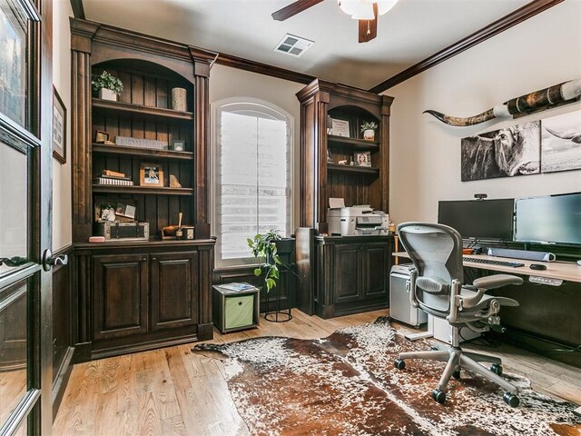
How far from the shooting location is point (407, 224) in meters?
2.25

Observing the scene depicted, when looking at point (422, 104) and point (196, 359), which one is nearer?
point (196, 359)

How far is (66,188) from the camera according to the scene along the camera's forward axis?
2402 millimetres

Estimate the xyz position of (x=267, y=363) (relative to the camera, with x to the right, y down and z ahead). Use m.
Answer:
(-0.18, 1.12, 2.45)

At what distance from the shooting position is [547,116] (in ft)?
8.74

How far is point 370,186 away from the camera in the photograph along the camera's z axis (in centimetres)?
443

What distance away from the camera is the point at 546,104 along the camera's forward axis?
8.57 ft

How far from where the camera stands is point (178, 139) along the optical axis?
3297mm

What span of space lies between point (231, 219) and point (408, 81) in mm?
2805

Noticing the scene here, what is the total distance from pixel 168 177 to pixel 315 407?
2.49m

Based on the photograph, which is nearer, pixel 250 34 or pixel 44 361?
pixel 44 361

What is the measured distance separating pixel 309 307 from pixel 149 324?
1765 millimetres

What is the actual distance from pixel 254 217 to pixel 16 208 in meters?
2.97

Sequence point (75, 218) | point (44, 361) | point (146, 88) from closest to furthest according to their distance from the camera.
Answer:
point (44, 361)
point (75, 218)
point (146, 88)

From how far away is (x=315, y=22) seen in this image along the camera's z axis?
9.95 feet

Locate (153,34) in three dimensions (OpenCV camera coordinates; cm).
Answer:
(-140, -189, 328)

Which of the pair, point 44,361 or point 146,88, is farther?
point 146,88

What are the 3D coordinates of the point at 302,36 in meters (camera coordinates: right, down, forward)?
(0.13, -1.86, 3.27)

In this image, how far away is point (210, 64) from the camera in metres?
3.09

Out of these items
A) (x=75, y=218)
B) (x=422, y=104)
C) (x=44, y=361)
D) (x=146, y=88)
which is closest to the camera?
(x=44, y=361)

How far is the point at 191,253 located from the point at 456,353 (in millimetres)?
2255

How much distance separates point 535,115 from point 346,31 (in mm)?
1886

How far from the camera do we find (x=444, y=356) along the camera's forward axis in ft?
7.38
